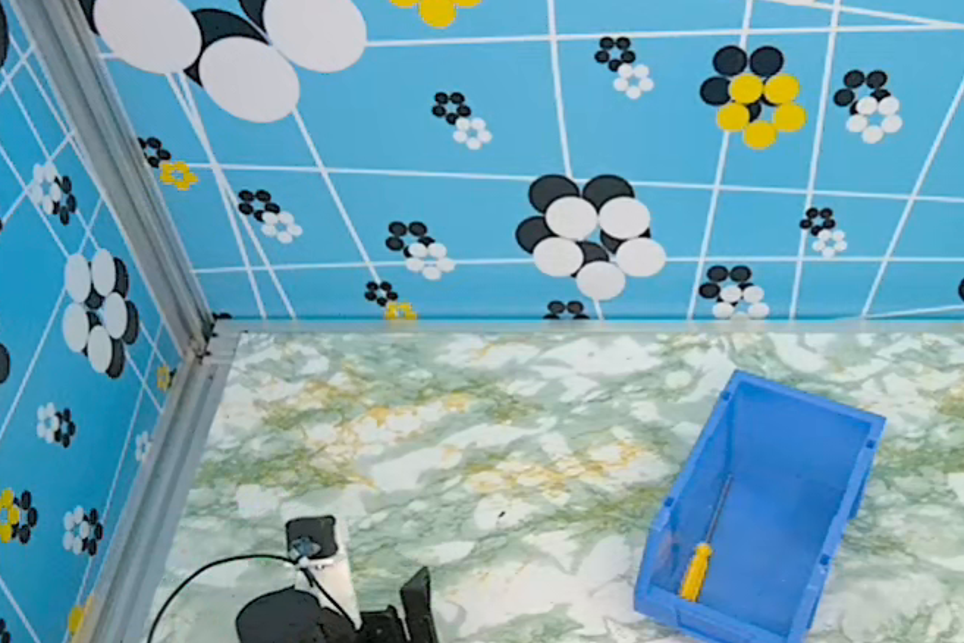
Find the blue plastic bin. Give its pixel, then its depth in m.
(772, 480), 1.084 m
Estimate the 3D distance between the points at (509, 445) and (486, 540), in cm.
12.1
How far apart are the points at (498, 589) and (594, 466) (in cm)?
16.7
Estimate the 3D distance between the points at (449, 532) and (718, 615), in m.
0.287
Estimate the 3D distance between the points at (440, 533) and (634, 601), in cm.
21.9
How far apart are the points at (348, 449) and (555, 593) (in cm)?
28.3
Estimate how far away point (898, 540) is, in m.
1.047
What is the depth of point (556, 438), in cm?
113.1
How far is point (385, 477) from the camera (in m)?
1.102
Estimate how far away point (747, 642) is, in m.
0.919
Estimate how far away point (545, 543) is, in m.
1.047
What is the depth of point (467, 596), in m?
1.013
